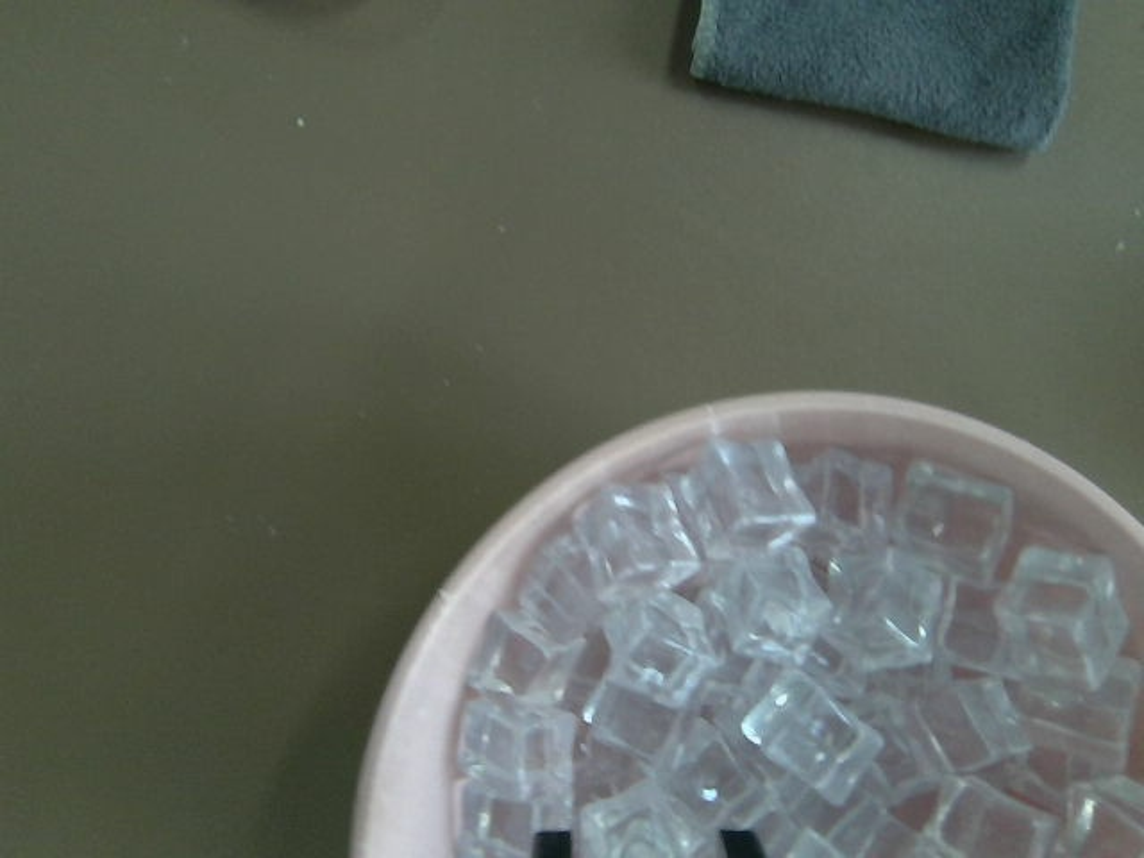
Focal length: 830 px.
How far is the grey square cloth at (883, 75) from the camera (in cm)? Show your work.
Physical span ≈ 12.1 cm
Endpoints: (694, 75), (1069, 75)
Span in the image = 1069 − 694 = 375 px
Distance = focal length × physical span ÷ span in the image = 830 × 12.1 ÷ 375 = 26.8 cm
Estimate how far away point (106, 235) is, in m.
0.27
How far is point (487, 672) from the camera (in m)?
0.22
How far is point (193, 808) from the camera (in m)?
0.27
